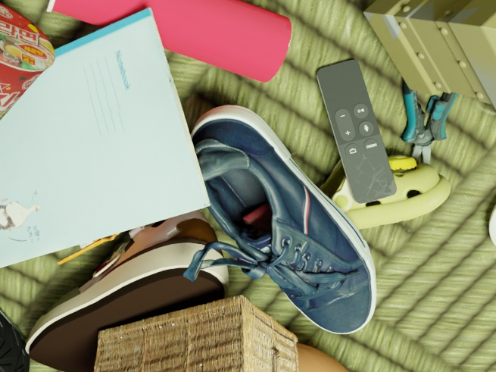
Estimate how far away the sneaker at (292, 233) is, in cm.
67.0
